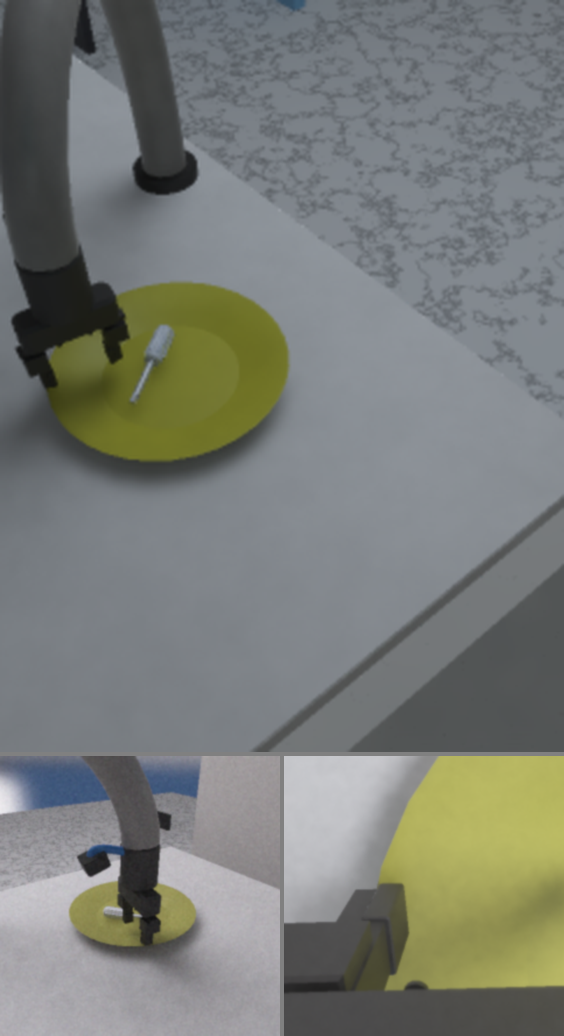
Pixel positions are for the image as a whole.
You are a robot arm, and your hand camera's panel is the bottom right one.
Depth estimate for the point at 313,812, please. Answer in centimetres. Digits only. 17.6
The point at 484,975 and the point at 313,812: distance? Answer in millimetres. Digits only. 86
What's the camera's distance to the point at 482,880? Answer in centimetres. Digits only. 16.7
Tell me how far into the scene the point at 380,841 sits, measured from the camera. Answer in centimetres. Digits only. 17.8
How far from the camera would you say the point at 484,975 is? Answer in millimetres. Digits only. 186
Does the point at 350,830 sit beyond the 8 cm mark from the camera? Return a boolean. true
